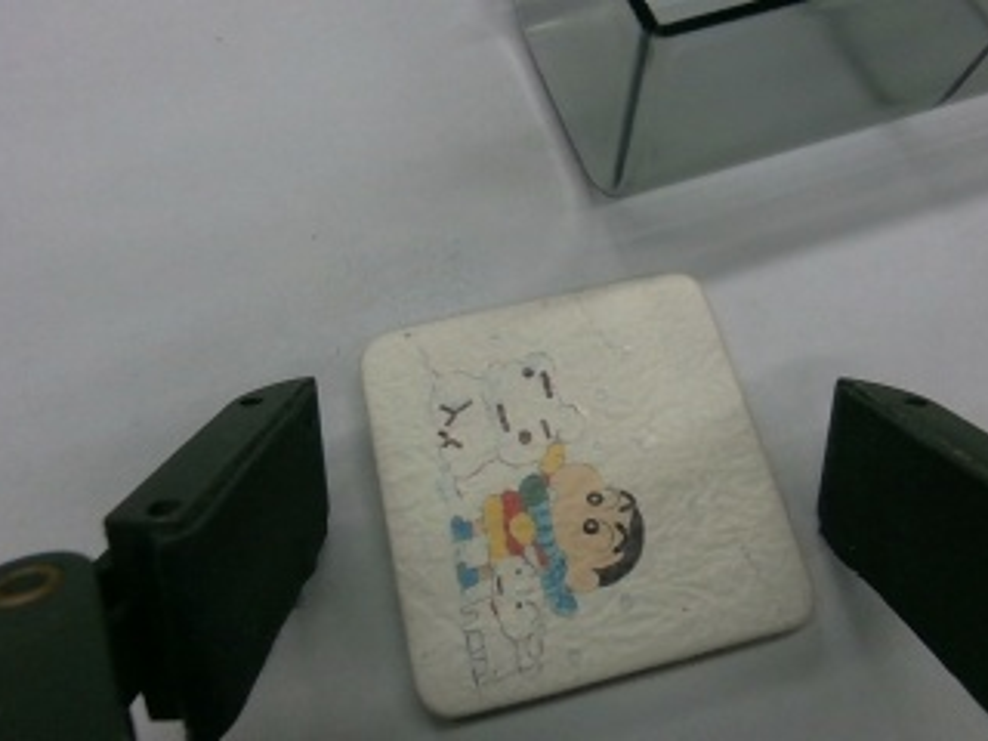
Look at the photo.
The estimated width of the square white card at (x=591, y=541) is 2.3 in.
